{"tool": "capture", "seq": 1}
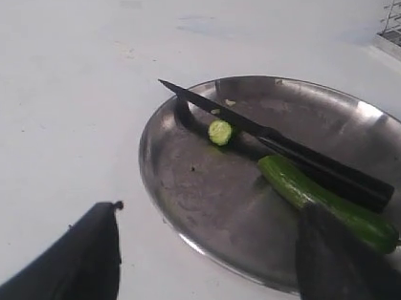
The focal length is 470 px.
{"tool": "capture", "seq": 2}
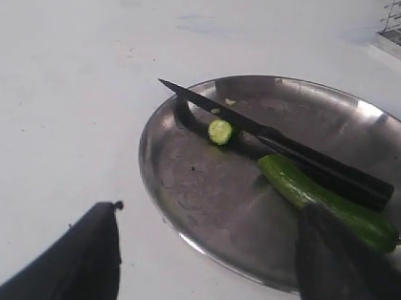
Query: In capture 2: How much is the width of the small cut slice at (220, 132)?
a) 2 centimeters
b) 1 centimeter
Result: a
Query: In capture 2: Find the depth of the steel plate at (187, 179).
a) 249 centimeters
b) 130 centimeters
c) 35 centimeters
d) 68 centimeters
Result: c
